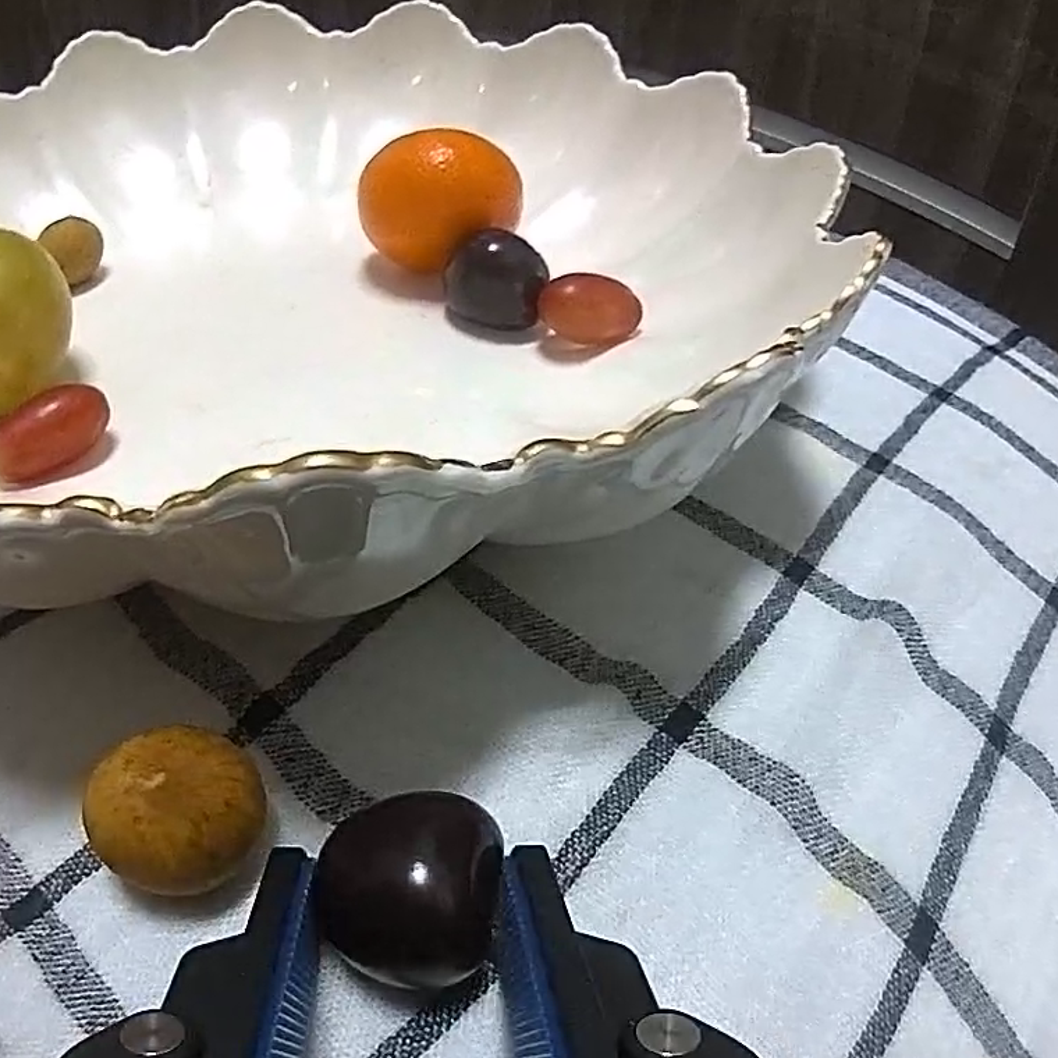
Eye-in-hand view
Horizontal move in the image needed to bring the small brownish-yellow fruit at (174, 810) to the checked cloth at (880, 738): right.
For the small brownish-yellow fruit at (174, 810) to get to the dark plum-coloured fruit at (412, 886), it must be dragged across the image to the right.
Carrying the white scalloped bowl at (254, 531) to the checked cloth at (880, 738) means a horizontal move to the right in the frame.
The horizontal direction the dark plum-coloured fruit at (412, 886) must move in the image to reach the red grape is left.
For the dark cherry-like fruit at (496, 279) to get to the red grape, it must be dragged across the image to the left.
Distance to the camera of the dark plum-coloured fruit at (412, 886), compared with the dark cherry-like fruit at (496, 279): closer.
